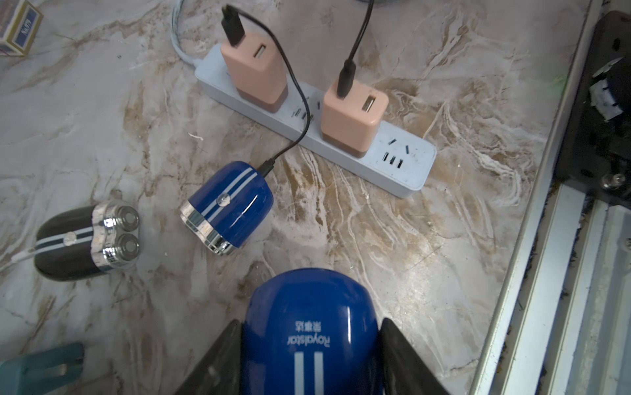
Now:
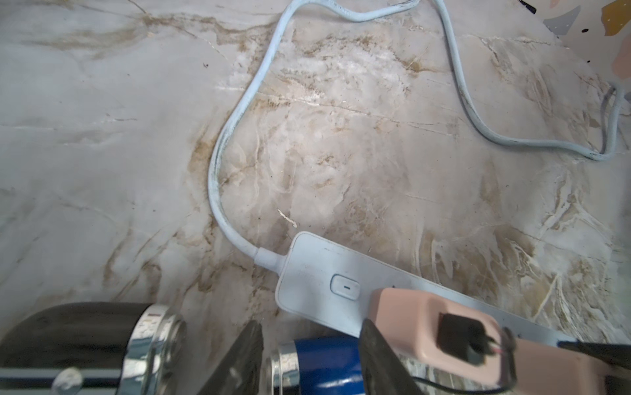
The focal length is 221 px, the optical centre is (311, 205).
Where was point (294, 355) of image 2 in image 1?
[191, 200]
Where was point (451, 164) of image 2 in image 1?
[327, 49]
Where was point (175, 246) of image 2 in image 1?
[126, 176]
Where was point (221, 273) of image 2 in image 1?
[157, 182]
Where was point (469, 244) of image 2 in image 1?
hidden
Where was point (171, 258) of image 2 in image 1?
[125, 183]
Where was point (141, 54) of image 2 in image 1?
[77, 68]
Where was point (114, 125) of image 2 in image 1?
[74, 119]
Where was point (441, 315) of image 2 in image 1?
moved
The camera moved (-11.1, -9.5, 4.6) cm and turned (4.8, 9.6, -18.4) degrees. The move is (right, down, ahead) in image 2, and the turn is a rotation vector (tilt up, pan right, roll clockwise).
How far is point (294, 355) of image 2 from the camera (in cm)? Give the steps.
Same point in image 1: (191, 200)
Lens distortion: small, but non-square pixels can throw off triangulation
Depth ≈ 11.3 cm
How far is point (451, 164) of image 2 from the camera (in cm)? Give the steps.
Same point in image 1: (327, 49)
Lens distortion: small, but non-square pixels can throw off triangulation
Depth ≈ 21.2 cm
